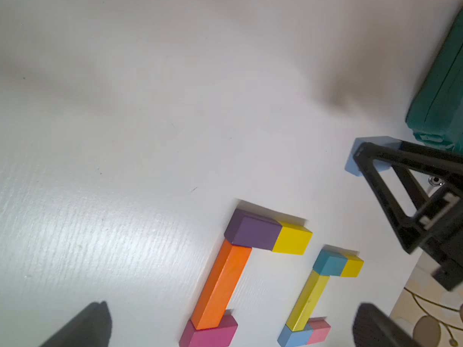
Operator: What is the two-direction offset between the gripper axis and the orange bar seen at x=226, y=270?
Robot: Left by 6 mm, down by 103 mm
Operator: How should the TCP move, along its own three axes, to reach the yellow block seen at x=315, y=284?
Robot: Right by 117 mm, down by 206 mm, forward by 191 mm
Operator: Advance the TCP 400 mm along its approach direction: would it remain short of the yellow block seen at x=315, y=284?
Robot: Nope
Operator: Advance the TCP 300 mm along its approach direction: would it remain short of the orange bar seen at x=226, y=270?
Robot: Nope
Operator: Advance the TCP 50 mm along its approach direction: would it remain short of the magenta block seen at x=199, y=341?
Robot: Yep
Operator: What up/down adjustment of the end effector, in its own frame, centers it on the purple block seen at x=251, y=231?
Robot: Down by 71 mm
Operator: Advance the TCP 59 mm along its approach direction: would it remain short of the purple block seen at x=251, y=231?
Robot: Yep
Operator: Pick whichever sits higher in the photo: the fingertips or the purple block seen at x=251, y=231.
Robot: The purple block seen at x=251, y=231
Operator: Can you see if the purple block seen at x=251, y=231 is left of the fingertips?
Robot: Nope
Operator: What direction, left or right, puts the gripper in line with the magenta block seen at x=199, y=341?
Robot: Left
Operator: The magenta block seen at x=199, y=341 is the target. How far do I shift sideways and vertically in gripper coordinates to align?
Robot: Left by 34 mm, down by 170 mm
